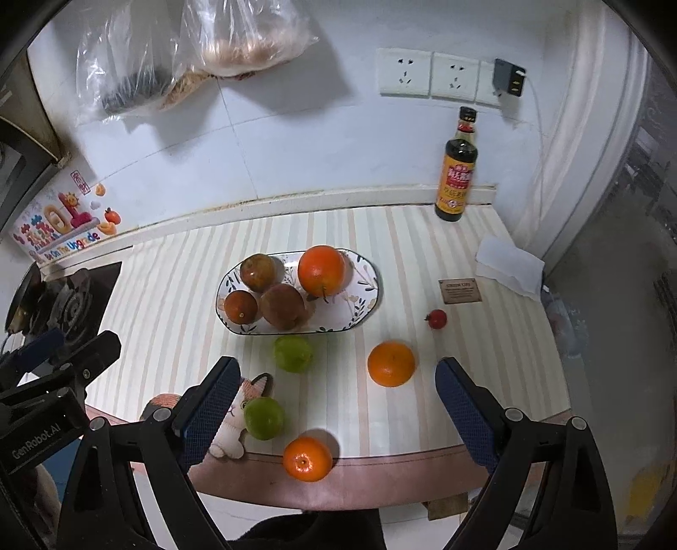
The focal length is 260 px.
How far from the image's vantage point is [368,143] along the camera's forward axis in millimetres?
432

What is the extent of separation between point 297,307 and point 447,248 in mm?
307

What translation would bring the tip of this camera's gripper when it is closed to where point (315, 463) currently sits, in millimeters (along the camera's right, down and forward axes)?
(-26, 174, 132)

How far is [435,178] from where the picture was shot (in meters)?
0.498

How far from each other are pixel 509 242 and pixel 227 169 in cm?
61.0

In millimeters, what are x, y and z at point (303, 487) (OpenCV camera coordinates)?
(-45, 271, 277)

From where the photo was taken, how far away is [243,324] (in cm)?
38.8

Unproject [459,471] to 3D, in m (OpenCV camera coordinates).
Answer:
(0.171, 0.255, 0.265)

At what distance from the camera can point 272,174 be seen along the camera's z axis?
48.4cm

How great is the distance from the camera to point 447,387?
97 mm

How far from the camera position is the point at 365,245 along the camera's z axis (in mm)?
491

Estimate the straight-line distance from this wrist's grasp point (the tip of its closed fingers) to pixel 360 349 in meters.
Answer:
0.263

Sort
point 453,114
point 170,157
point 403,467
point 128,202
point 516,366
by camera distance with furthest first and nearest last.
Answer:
point 128,202 → point 170,157 → point 453,114 → point 516,366 → point 403,467

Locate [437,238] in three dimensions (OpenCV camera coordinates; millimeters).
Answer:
(200, -97, 485)

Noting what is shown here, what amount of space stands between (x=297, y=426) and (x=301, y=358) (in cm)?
10.1

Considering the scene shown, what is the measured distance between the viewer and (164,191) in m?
0.477

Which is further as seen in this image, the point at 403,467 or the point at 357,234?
the point at 357,234

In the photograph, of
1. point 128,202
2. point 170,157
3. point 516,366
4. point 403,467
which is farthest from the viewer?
point 128,202

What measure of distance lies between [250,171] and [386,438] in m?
0.528

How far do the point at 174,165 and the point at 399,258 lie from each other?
49.9 centimetres

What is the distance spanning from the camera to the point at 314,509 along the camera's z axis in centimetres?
25.9

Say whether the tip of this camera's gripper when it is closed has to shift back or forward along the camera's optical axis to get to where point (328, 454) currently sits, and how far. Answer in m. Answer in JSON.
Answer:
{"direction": "forward", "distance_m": 0.147}

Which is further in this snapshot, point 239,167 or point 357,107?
point 239,167

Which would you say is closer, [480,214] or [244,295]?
[244,295]

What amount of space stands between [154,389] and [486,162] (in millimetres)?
801

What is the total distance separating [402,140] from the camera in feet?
1.396

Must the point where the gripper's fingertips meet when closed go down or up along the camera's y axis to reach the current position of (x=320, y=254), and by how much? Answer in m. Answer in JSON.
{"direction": "up", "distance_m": 0.085}
